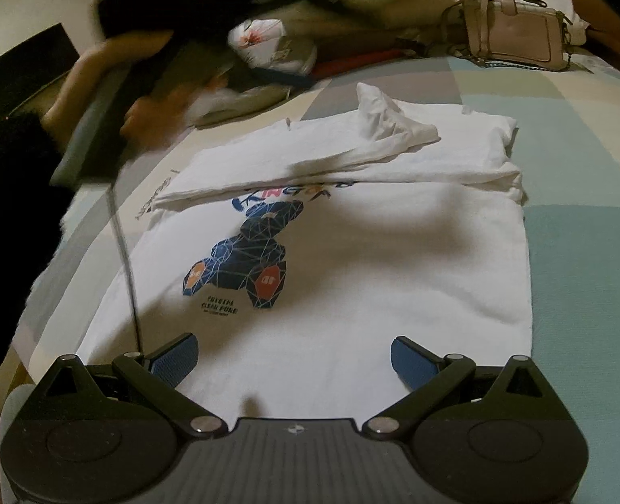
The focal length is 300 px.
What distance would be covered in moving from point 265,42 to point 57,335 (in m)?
0.771

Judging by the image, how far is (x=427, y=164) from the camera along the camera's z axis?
23.6 centimetres

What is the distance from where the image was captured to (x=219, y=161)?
1.356ft

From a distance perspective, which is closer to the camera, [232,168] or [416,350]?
[416,350]

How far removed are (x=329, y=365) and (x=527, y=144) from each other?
11.13 inches

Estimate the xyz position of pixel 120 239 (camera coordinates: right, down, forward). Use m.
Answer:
(-0.296, -0.023, 0.404)

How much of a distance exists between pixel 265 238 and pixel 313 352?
0.119 metres

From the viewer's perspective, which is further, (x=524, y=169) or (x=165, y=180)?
(x=165, y=180)

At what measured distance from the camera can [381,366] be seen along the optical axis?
153 mm

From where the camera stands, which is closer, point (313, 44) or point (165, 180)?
point (165, 180)

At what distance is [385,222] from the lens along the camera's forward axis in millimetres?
220

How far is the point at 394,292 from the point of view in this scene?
0.593ft

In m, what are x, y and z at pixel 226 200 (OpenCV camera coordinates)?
(-0.097, -0.060, 0.336)

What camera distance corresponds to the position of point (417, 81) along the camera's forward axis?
409 millimetres

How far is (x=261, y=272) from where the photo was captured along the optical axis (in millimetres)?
234

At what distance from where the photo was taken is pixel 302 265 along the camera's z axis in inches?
8.79

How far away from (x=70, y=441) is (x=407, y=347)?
0.118 meters

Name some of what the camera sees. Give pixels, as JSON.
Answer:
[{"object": "patchwork bedspread", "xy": [579, 240]}]
